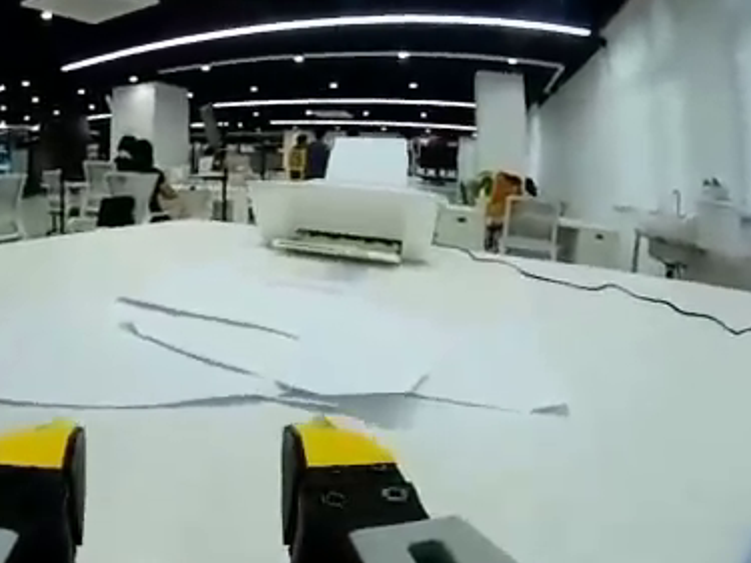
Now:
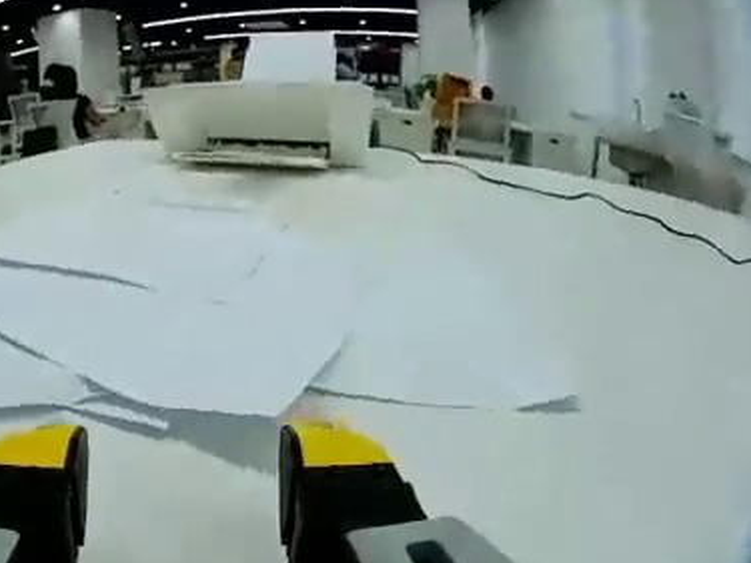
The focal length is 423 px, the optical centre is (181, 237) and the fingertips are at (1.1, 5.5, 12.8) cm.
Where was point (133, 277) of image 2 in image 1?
[281, 329]
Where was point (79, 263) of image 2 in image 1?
[235, 316]
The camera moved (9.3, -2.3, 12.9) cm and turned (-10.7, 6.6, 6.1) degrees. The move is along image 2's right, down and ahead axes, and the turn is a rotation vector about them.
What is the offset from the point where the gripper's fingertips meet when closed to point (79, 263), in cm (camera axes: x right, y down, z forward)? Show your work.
In image 1: (235, 316)
Lens distortion: small
Corrected for the turn = (235, 316) rotated by (10.7, -6.6, -6.1) degrees = (189, 232)
Parallax in x = 189 - 79 = 110 px
Pixels from centre = 189 - 181 = 8 px
Depth = (focal length · move right - pixels from centre · move ahead) / parallax = (423 · 9.3 - 8 · 12.9) / 110 = (3933.9 - 103.2) / 110 = 3830.7 / 110 = 34.8 cm
Right of the camera ≈ -8.6 cm
Down from the camera ≈ 2.1 cm
Offset = (right, down, depth) - fingertips = (-8.6, 2.1, 34.8) - (1.1, 5.5, 12.8) = (-9.7, -3.4, 22.0) cm
Would closing now pinch that exact spot? no
